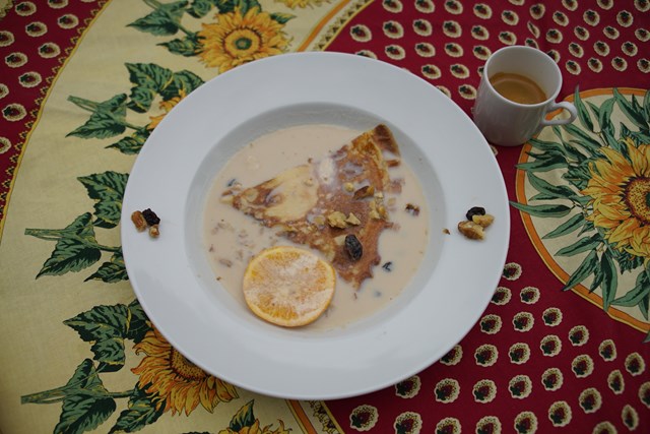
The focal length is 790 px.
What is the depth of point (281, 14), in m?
0.612
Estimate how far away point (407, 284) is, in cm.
51.3
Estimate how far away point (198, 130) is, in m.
0.534
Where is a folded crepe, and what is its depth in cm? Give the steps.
Position in the image: (332, 201)
Endpoints: (259, 222), (395, 183)
Size in the image = sqrt((395 - 259)**2 + (222 - 183)**2) = 141 px
Actual size ~ 9.6 cm
Depth = focal length * actual size / size in the image = 790 * 9.6 / 141 = 53.8 cm
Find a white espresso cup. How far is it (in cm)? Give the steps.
Position in the image: (513, 113)
Endpoints: (495, 143), (541, 51)
Size in the image = sqrt((541 - 495)**2 + (143 - 51)**2) = 103 px
Actual size ~ 7.2 cm
Depth = focal length * actual size / size in the image = 790 * 7.2 / 103 = 55.2 cm
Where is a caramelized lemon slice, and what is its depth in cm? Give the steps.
Position in the image: (288, 286)
Endpoints: (244, 283), (333, 289)
Size in the image = sqrt((333 - 244)**2 + (289 - 283)**2) = 89 px
Actual size ~ 5.6 cm
Depth = focal length * actual size / size in the image = 790 * 5.6 / 89 = 49.7 cm
